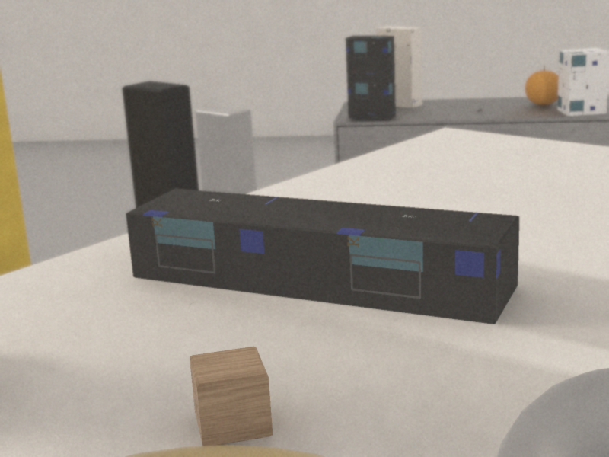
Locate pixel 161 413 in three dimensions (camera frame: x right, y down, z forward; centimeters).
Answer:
(-5.4, 6.9, 33.5)

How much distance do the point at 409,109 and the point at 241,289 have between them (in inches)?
60.03

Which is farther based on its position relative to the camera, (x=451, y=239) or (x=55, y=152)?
(x=55, y=152)

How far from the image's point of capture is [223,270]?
1.464ft

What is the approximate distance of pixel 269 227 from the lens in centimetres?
42.7

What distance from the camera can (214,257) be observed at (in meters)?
0.446

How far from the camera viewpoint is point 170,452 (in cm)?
10.8

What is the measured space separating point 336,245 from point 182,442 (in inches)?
5.27

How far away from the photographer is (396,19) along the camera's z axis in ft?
12.300

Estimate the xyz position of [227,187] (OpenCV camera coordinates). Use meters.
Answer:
(-0.256, -0.135, 2.953)

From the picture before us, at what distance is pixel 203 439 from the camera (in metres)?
0.309

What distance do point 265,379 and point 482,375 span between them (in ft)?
0.308

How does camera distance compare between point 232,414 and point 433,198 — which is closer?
point 232,414

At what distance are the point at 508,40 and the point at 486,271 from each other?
3506 mm

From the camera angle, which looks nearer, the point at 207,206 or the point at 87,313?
the point at 87,313

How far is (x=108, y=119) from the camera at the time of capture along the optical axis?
4.070 meters

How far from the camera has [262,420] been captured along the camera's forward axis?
0.312 m
